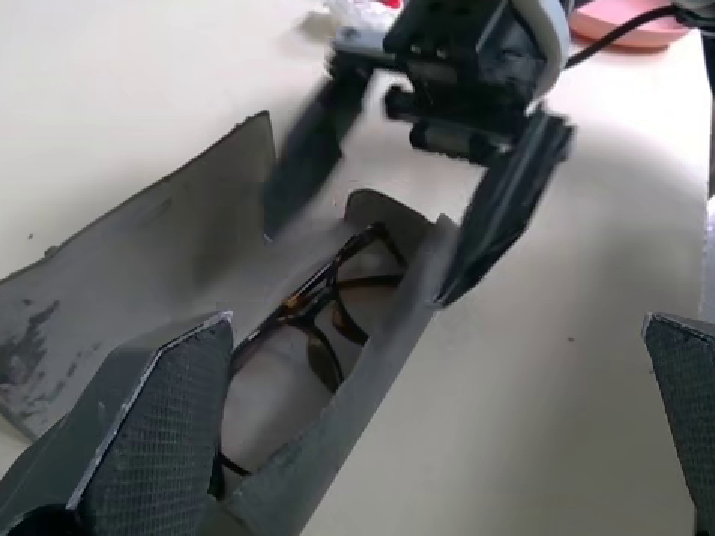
sensor-to-spot at pixel <550, 302> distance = 10.4 inches
the spot at pixel <478, 143> depth from viewpoint = 8.4 inches
the spot at pixel <179, 278> ↔ the spot at pixel <675, 386> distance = 7.2 inches
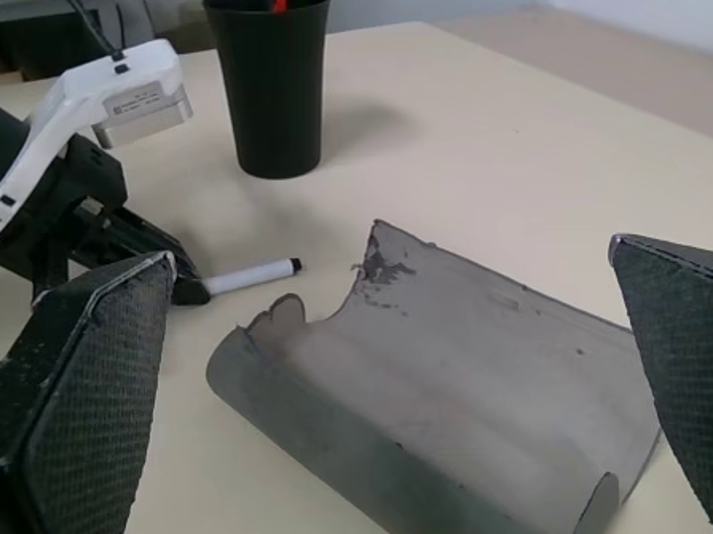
sensor-to-spot at pixel <263, 357> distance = 9.7 inches
the spot at pixel <90, 388> depth from viewpoint = 2.7 inches
the spot at pixel <232, 282> ↔ the spot at pixel <90, 388> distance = 10.2 inches
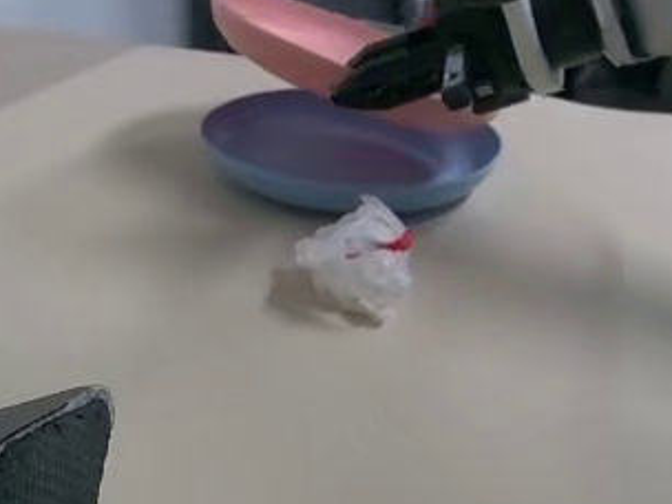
sensor-to-spot at pixel <193, 365> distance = 14.0 inches
the spot at pixel <303, 401> depth from viewpoint = 13.2 inches
the spot at pixel <509, 354> ↔ the spot at pixel <175, 257> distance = 6.9 inches
